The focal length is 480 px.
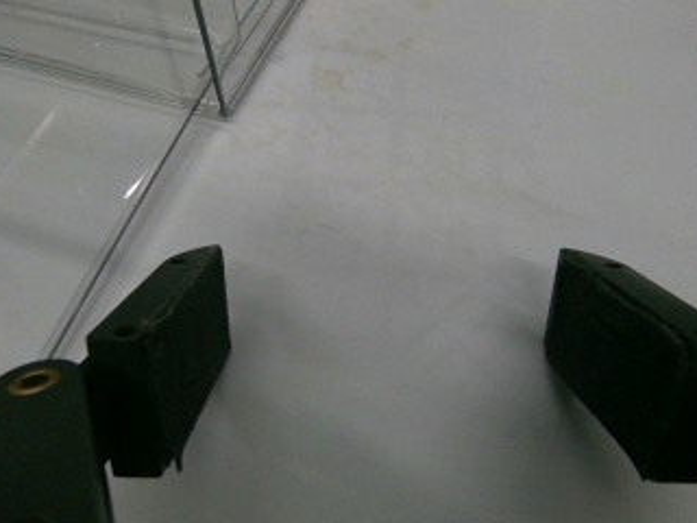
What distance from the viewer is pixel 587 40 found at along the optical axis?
0.162m

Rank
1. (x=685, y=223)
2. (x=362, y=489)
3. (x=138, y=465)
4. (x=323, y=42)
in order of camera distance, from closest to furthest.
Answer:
(x=138, y=465), (x=362, y=489), (x=685, y=223), (x=323, y=42)

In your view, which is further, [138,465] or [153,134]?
[153,134]

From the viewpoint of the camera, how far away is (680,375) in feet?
0.207

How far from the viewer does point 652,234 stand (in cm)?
12.6

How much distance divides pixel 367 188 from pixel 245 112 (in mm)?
45

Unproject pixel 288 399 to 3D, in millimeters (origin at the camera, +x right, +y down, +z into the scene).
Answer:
(-13, 30, 103)

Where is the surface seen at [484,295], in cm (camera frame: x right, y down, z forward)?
(3.3, 0.8, 11.6)

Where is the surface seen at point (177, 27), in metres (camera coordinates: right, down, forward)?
(-0.058, -0.079, 0.159)

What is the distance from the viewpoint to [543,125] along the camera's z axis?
0.143 meters

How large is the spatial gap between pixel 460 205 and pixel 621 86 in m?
0.075

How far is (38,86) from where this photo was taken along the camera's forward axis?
0.476 ft

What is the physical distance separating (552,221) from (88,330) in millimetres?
119

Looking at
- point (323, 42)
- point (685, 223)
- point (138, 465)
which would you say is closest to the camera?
point (138, 465)

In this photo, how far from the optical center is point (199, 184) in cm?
12.9

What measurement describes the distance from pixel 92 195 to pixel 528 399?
12.1 cm

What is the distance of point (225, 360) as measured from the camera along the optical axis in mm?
106

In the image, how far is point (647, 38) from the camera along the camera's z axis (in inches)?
6.44

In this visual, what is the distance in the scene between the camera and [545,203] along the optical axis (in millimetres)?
129

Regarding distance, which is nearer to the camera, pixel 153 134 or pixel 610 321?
pixel 610 321

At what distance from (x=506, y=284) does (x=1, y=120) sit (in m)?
0.150

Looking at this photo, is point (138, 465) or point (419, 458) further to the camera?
point (419, 458)

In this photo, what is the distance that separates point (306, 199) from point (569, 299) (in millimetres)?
71
